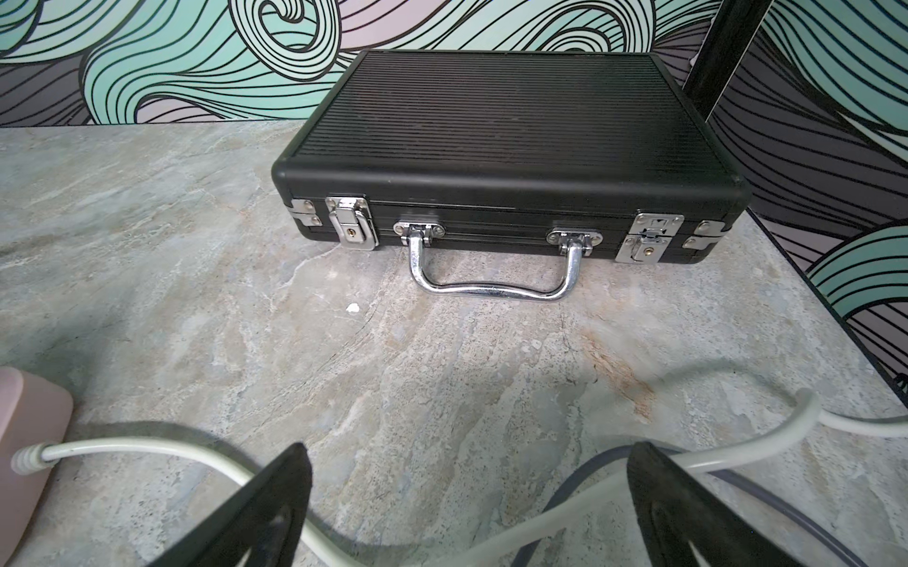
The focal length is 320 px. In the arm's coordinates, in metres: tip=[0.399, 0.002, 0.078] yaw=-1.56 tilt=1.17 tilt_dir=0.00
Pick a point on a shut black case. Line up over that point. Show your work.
Shut black case: at (506, 161)
Going straight down, the gripper lands at: (460, 503)
Error right in the image ≈ 0.028 m
Error up in the image ≈ 0.169 m
Image right, in the arm's axes = (cos(yaw), sin(yaw)) = (cos(-1.56), sin(-1.56)) = (0.011, -1.000)
Image up, in the arm's axes = (-sin(yaw), cos(yaw)) = (1.000, 0.011)
Move = error right × image right + error up × image up = 0.028 × (0.011, -1.000) + 0.169 × (1.000, 0.011) = (0.169, -0.026) m
Goal = tip + move = (0.399, 0.002) + (0.169, -0.026) = (0.568, -0.024) m
Distance to move = √(0.169² + (-0.026)²) = 0.171 m
Already lined up (within 0.02 m)? 0.171 ≥ 0.02, so no
